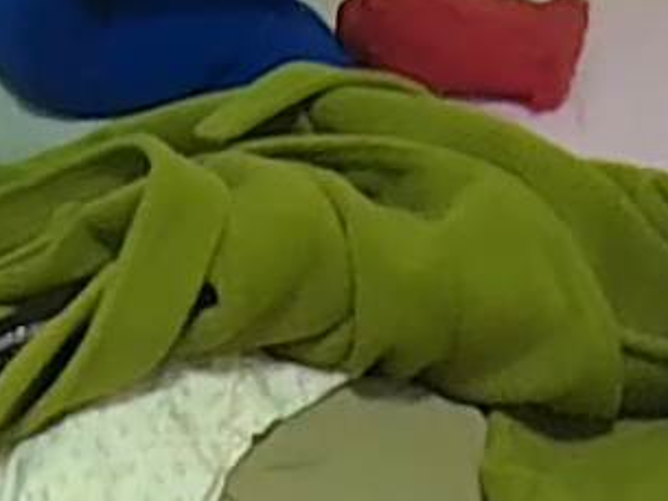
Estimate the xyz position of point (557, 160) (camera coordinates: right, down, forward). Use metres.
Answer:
(0.142, -0.058, 0.893)

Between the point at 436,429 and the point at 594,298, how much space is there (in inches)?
4.74

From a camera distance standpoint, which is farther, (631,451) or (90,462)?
(631,451)

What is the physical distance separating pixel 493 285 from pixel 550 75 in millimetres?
518

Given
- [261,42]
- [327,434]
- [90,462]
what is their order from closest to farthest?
[90,462]
[327,434]
[261,42]

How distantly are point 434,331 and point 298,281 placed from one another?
92 millimetres

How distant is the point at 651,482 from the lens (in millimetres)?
818

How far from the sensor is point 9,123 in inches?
50.85

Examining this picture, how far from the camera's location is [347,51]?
4.501 feet

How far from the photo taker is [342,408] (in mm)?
804

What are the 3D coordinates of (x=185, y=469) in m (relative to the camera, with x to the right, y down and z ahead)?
(-0.081, 0.119, 0.732)

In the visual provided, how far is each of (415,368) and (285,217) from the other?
0.122m

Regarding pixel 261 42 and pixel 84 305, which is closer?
pixel 84 305

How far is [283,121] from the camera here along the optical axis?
99.2cm

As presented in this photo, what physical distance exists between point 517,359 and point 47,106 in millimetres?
632

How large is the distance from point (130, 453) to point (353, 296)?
6.43 inches

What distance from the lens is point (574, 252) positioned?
810 mm

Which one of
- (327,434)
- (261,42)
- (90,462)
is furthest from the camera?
(261,42)

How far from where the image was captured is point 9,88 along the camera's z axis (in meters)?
1.288

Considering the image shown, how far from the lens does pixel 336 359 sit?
81.0 centimetres

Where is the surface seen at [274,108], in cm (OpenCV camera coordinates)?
(-4.3, -10.4, 98.7)

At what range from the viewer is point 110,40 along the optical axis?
1.263 metres

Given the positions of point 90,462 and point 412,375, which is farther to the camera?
point 412,375
